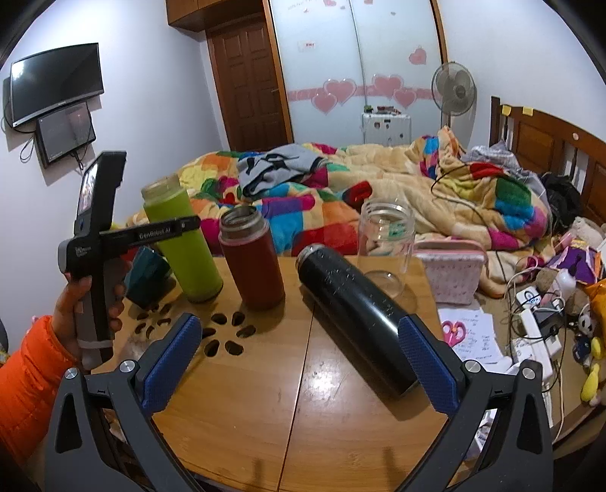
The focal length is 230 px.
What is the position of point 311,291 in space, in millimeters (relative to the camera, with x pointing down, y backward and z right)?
(49, -278, 17)

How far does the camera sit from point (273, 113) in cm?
241.2

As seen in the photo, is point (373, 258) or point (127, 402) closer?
point (127, 402)

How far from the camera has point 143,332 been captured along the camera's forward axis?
0.940ft

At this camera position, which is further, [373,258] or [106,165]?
[373,258]

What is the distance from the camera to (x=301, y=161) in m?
0.814

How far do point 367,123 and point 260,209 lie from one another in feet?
4.357

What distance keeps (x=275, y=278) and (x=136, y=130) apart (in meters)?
1.873

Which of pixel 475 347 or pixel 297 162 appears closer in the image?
pixel 475 347

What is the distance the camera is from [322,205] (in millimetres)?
592

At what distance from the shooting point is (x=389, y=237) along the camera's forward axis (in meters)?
0.236

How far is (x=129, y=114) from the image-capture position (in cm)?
119.7

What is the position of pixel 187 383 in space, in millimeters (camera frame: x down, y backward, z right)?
(154, -218, -128)

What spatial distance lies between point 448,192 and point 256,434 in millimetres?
797

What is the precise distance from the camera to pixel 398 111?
1459 millimetres

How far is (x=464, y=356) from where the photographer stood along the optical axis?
0.339 meters

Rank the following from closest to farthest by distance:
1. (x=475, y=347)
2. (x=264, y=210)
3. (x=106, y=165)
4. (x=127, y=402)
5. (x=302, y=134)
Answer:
1. (x=127, y=402)
2. (x=106, y=165)
3. (x=475, y=347)
4. (x=264, y=210)
5. (x=302, y=134)

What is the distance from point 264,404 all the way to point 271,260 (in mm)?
161

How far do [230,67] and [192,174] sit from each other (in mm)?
2127

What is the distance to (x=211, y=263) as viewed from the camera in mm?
326

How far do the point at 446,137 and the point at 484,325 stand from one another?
710 millimetres

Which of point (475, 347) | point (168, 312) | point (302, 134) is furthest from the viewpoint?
point (302, 134)

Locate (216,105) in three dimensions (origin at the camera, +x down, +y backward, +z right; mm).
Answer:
(-1816, -2385, -1014)
